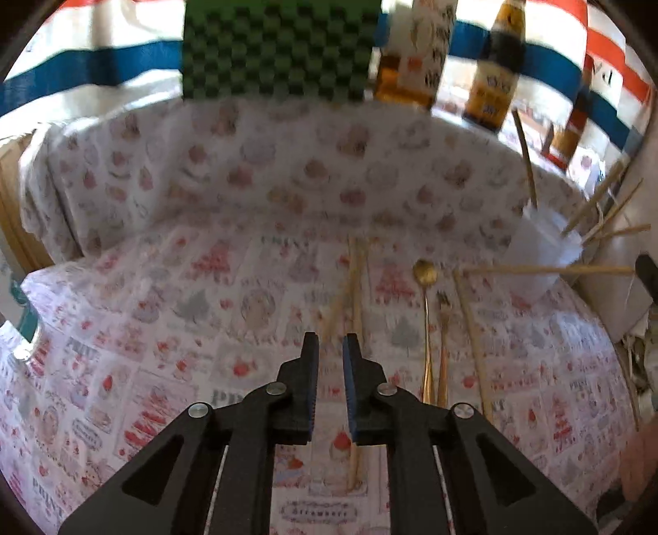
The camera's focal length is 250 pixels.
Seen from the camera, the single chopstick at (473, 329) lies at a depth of 208 millimeters.
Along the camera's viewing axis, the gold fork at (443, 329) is 204 millimeters out.
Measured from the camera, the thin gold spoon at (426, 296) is 229 millimeters away.
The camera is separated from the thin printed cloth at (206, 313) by 185 millimeters.
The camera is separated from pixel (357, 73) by 165 millimeters.
